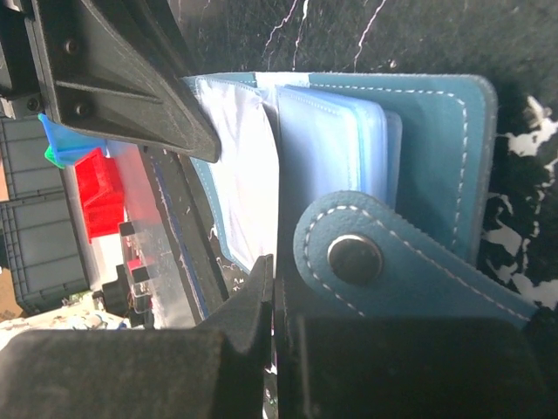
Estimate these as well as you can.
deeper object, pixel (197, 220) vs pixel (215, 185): pixel (197, 220)
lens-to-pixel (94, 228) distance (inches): 33
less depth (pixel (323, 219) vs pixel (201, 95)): pixel (323, 219)
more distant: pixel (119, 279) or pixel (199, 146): pixel (119, 279)
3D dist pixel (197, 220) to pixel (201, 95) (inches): 6
